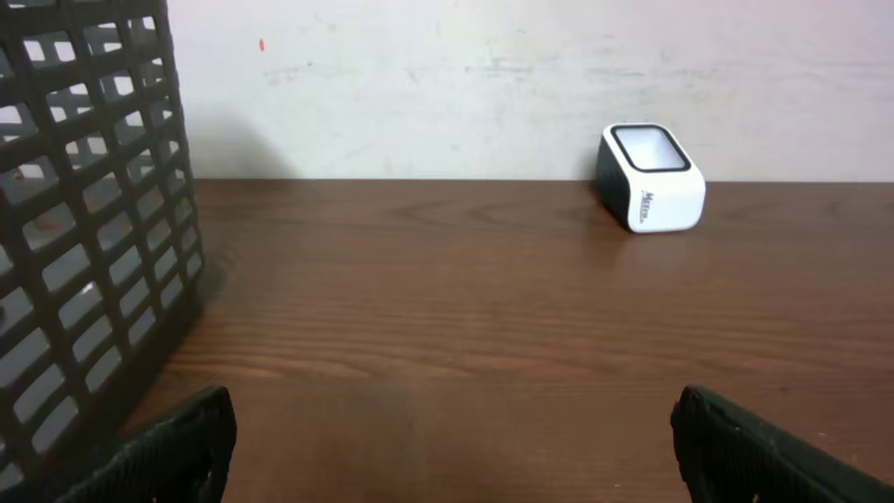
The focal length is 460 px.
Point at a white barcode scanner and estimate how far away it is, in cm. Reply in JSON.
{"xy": [650, 180], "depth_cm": 47.4}
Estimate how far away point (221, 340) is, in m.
0.347
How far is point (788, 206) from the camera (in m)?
0.564
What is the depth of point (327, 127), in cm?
58.2
